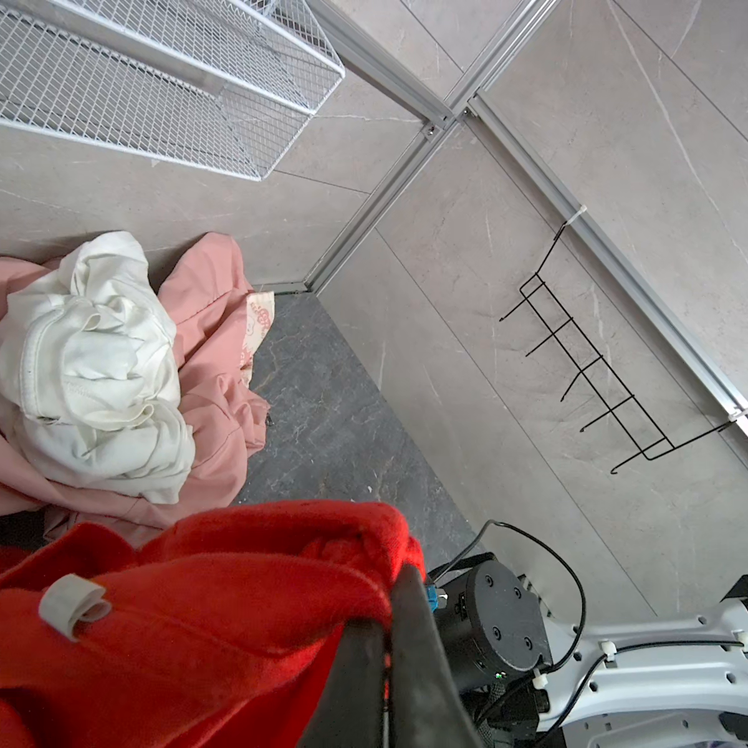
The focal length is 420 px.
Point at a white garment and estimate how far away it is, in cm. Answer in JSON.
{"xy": [85, 393], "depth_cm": 34.9}
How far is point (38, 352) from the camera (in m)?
0.332
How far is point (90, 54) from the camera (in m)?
0.340
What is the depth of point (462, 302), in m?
0.803
